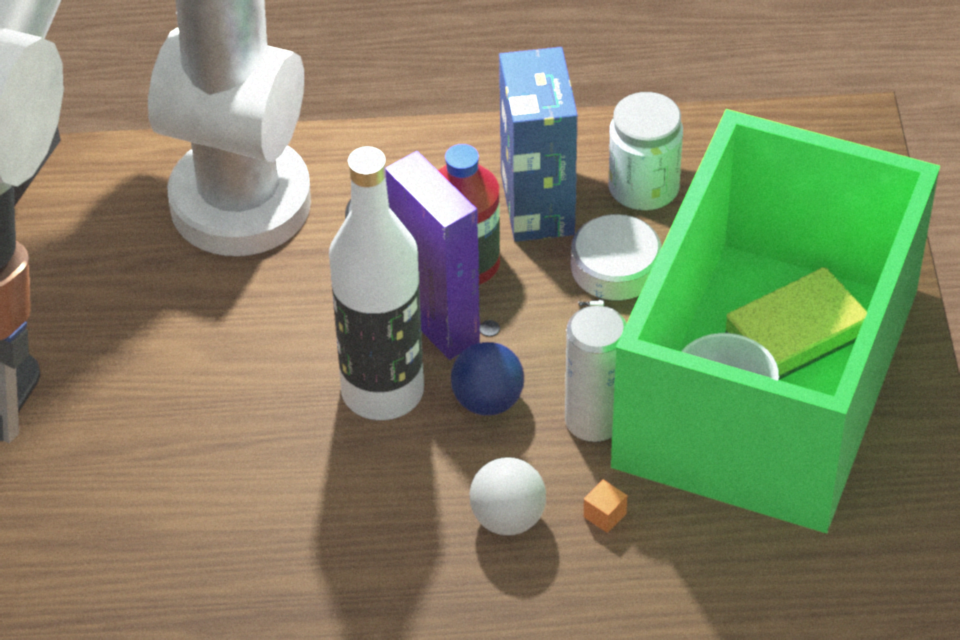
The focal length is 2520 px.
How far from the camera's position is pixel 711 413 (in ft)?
7.008

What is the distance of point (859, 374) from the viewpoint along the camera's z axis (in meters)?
2.095

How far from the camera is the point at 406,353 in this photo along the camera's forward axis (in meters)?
2.229

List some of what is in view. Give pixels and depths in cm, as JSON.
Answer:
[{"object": "coin", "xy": [489, 328], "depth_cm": 235.2}, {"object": "ball", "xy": [507, 496], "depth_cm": 215.5}]

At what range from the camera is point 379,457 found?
2.259 metres

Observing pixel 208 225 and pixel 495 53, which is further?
pixel 495 53

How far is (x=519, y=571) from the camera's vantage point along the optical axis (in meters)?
2.178

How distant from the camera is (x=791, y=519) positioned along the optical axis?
2.203m

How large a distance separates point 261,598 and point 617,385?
35.6 centimetres

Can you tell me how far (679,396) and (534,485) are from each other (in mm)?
148

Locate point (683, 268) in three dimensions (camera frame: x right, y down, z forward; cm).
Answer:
(18.1, -4.6, 223.7)

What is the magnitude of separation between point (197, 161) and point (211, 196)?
4.0cm

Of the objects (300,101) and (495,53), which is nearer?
(300,101)

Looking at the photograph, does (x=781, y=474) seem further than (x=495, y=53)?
No

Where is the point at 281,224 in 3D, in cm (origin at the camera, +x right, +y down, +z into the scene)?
(-18.9, -9.1, 240.2)

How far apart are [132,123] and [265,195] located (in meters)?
1.108

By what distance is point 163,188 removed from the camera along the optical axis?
2476 mm

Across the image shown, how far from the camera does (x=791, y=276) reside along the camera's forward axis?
2.387m
